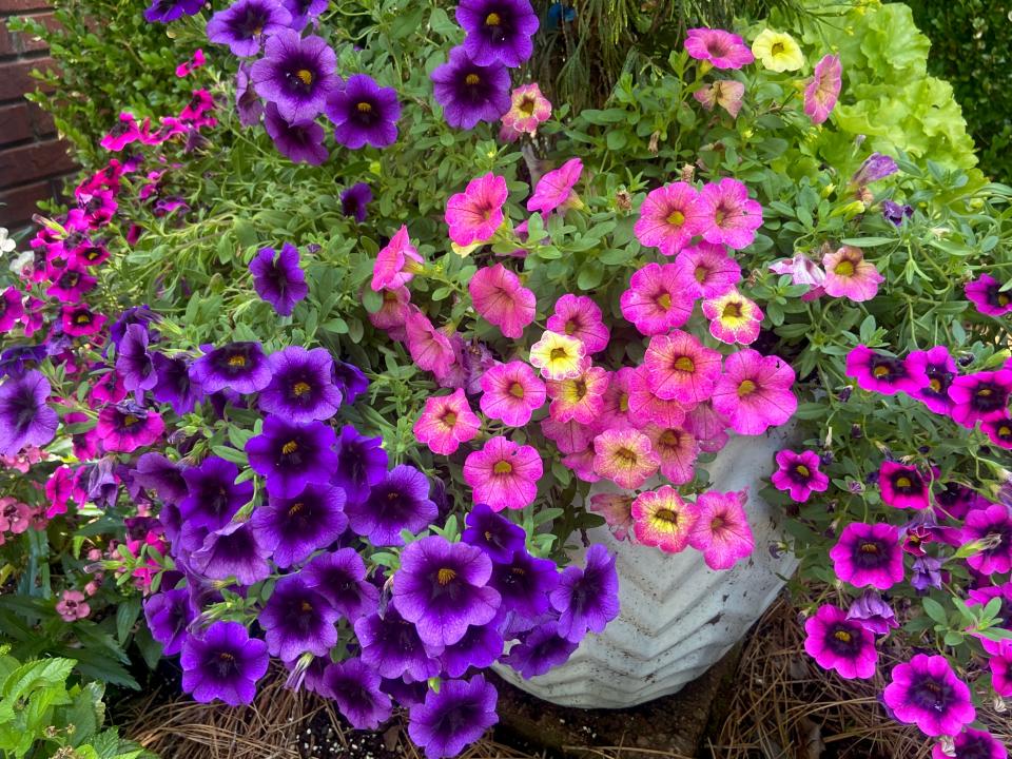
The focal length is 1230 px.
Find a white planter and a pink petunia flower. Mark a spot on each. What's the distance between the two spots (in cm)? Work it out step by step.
White planter: pixel (675, 603), depth ≈ 79.1 cm
Pink petunia flower: pixel (755, 392), depth ≈ 67.0 cm
Offset in the image plane ≈ 14.0 cm
Depth offset = 79.1 − 67.0 = 12.1 cm
Total distance = √(offset in the image plane² + depth offset²) = √(14.0² + 12.1²) = 18.5 cm
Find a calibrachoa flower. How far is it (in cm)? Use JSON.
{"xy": [930, 696], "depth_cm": 68.9}
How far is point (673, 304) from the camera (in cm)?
66.4
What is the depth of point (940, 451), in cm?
70.0
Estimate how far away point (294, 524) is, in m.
0.641
